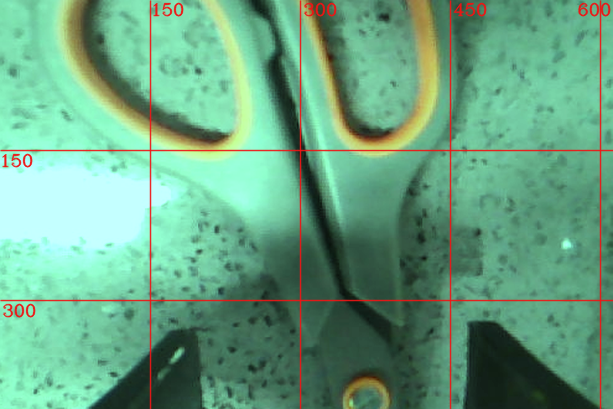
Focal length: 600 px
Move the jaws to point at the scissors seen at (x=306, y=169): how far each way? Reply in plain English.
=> For a straight-on approach to the scissors seen at (x=306, y=169), shift the end effector 0.6cm left and 3.3cm up.
